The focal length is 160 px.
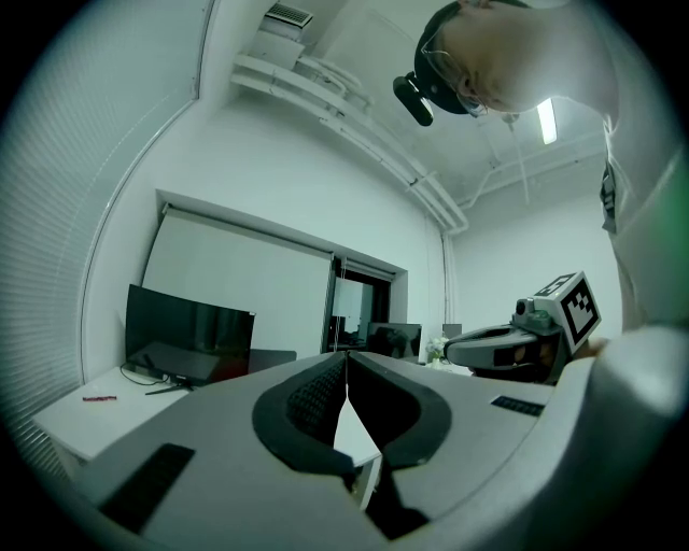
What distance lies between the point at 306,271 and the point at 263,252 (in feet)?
1.22

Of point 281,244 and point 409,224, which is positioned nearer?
point 281,244

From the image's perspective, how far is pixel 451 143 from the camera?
5.730 feet

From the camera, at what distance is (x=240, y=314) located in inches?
27.10

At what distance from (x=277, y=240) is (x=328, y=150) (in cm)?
114.3

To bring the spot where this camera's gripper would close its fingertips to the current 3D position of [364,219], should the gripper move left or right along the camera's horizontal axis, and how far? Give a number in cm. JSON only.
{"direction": "right", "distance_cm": 19.7}

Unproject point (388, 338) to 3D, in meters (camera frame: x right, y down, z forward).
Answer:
(0.344, 0.501, 1.197)

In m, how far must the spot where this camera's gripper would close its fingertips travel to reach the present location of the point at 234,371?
0.86

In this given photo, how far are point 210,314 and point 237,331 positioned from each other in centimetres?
15.4

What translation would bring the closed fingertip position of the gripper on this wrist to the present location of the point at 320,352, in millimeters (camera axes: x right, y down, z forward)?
(-205, 602, 1169)

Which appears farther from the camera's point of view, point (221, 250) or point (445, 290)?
point (445, 290)

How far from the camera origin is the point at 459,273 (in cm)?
259.4

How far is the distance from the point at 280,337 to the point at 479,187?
133.41 inches

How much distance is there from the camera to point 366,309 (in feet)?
5.92

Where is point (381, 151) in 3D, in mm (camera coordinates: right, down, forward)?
(398, -1304, 1458)

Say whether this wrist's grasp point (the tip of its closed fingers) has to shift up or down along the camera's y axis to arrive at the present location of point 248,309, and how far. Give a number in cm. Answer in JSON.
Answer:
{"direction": "down", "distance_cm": 19.2}

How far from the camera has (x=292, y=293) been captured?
1226 millimetres

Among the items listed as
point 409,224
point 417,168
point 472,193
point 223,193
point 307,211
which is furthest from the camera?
point 472,193

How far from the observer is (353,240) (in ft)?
4.74

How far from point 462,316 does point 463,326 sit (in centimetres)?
16.7

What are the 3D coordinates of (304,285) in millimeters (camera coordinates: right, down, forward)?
(-321, 92, 1290)

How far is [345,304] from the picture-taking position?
64.50 inches

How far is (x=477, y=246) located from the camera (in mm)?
2378

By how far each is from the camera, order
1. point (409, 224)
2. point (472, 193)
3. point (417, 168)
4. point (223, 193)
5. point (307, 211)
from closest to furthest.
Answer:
point (223, 193) < point (307, 211) < point (417, 168) < point (409, 224) < point (472, 193)

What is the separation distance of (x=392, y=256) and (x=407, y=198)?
1.11 metres

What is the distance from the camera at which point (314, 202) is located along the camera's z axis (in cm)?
127.9
